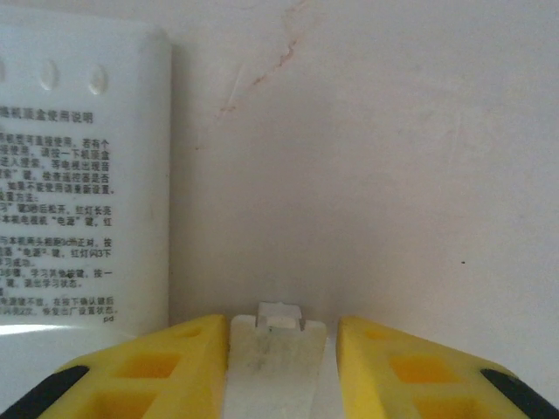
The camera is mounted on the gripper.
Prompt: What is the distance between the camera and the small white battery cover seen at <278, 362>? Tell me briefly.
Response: Roughly 9 cm.

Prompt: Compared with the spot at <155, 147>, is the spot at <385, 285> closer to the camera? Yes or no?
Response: no

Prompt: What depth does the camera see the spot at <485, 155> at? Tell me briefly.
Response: That's 9 cm.

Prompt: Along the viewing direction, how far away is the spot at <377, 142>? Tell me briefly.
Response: Close to 8 cm.

